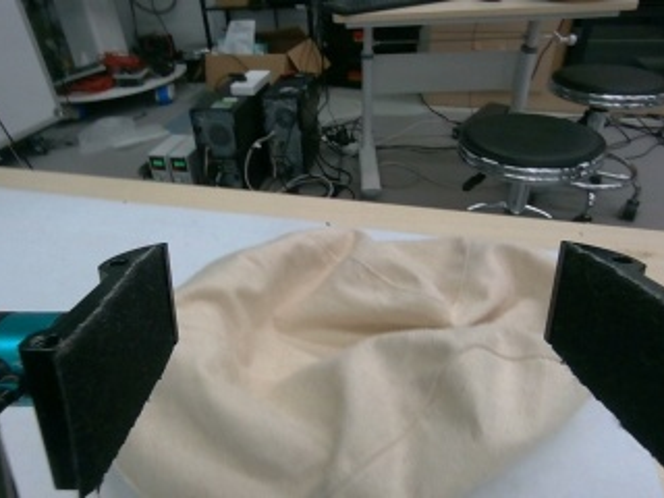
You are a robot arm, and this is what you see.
The camera is separated from the spot at (160,50) by 10.0 feet.
Judging by eye, the spot at (306,150) is 6.0 feet from the camera.
The range from the camera to the spot at (490,187) is 5.8 feet.
Taking the spot at (405,189) as the reference, the spot at (320,61) is farther away by 3.0 feet.
The spot at (289,96) has a depth from the camera of 5.5 feet.
